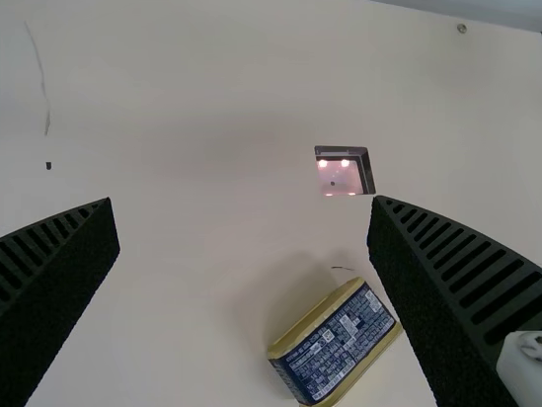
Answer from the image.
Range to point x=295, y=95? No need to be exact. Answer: 15 in
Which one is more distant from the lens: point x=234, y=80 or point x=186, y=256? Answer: point x=234, y=80
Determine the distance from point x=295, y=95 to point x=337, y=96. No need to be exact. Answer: 2 in
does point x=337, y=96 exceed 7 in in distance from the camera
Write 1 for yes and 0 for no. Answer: 1
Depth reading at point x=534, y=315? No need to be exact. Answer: 3 in
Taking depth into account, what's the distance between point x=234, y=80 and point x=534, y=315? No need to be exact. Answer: 13 in
